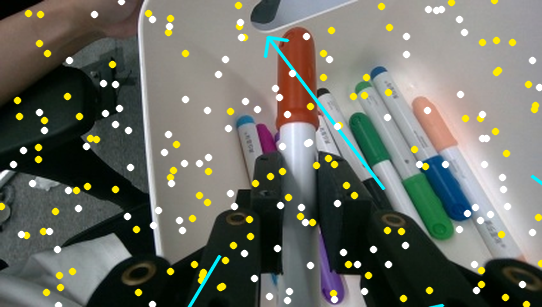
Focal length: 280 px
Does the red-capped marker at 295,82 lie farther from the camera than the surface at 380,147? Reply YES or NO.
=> NO
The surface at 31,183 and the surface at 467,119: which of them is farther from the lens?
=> The surface at 31,183
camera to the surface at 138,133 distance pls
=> 112.1 cm
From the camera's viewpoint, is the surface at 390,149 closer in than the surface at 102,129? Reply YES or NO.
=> YES
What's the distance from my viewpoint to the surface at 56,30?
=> 26.2 cm
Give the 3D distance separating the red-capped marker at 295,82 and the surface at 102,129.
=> 127.3 cm
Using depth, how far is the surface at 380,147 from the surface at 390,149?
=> 0.8 cm
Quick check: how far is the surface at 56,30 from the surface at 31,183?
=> 119.4 cm
